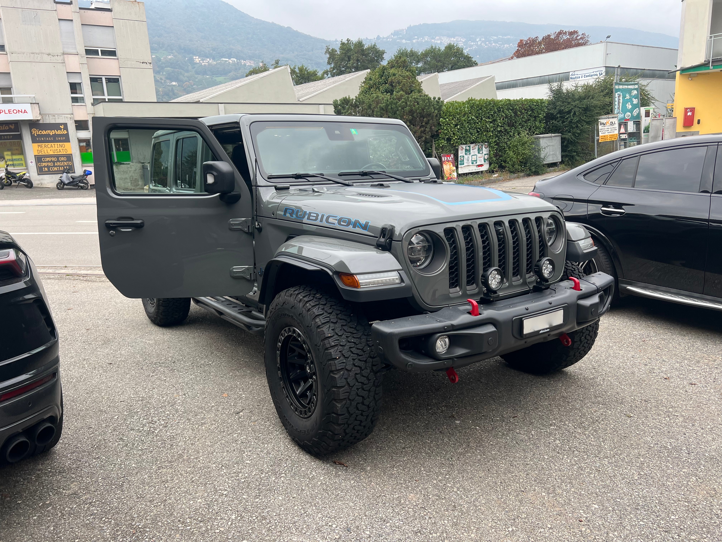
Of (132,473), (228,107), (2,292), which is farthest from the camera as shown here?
(228,107)

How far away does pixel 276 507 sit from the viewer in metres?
2.67

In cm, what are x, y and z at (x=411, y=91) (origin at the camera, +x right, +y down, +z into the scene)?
(193, -692, 2134)

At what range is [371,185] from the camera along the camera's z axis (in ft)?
13.0

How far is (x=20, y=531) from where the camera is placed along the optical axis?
8.27 ft

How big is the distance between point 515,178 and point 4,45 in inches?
1221

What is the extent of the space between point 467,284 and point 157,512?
1947mm

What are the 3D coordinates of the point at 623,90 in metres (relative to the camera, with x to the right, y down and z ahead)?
(7.15, -4.92, 15.11)

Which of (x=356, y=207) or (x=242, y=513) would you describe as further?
(x=356, y=207)

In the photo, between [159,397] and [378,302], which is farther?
[159,397]

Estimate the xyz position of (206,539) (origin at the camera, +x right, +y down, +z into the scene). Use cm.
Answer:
(-68, 118, 245)

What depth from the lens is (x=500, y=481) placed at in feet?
9.30

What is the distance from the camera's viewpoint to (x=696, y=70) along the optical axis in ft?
70.4

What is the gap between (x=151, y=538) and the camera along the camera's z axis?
2.46 metres

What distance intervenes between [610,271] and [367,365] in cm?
336

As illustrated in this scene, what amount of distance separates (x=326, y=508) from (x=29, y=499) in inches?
58.6

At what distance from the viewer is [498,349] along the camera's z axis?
2.86 metres

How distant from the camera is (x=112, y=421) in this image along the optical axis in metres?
3.57

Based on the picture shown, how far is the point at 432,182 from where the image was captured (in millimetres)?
4266

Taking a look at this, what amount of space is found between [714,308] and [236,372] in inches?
153

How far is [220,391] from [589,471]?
2.45 meters

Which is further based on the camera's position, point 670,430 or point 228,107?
point 228,107

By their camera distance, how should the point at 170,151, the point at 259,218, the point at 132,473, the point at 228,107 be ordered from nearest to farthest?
the point at 132,473
the point at 259,218
the point at 170,151
the point at 228,107
